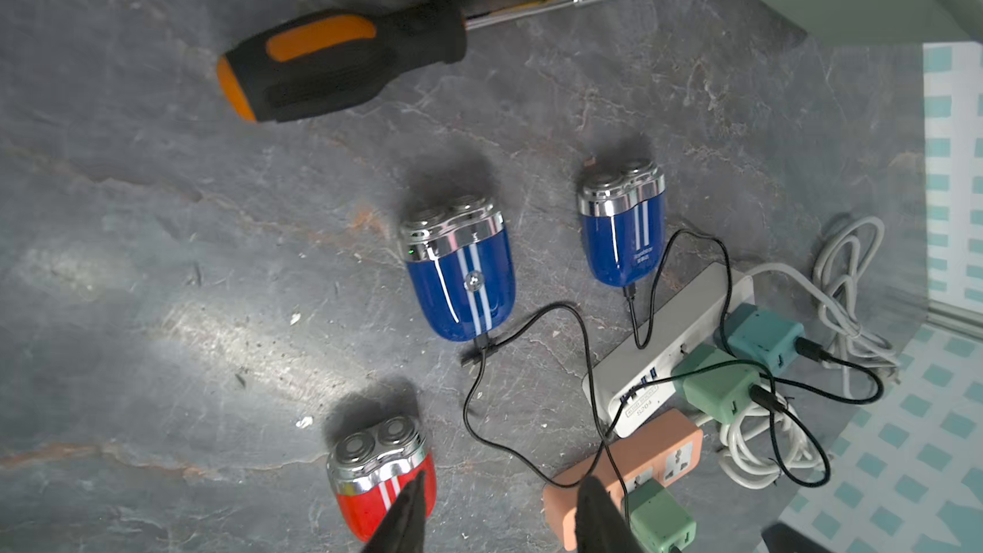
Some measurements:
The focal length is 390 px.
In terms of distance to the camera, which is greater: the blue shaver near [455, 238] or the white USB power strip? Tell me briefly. The white USB power strip, by depth.
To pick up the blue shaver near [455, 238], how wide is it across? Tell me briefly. That'd be about 52 millimeters.
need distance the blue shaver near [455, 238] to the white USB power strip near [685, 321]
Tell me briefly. 209 millimeters
